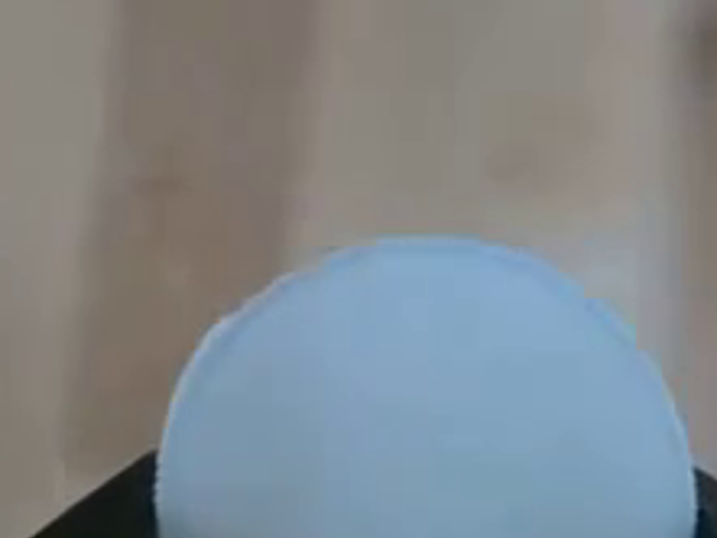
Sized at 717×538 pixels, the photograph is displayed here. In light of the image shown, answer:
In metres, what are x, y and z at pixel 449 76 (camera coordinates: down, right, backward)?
(-0.043, 0.020, -0.238)

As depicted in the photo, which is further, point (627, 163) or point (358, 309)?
point (627, 163)

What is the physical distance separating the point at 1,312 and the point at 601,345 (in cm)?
17.2

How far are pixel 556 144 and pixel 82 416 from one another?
0.120 metres

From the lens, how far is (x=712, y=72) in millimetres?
240

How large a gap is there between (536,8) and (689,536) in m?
0.176

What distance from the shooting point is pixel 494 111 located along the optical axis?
237 millimetres

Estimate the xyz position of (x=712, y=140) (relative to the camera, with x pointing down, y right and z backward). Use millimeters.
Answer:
(-28, 77, -238)

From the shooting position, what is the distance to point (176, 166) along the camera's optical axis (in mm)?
233

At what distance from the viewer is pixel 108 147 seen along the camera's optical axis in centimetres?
23.3

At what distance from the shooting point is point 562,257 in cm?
23.3

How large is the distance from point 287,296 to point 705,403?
166 millimetres

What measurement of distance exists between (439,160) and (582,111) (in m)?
0.034

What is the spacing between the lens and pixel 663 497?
0.085 meters

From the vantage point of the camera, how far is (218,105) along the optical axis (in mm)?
236

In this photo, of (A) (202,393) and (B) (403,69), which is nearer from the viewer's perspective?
(A) (202,393)

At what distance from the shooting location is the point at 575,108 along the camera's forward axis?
238 millimetres

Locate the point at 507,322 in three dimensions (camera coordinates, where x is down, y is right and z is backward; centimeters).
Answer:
(0.4, 1.2, -8.7)

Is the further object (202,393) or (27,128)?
(27,128)

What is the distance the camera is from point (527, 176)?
0.236 metres
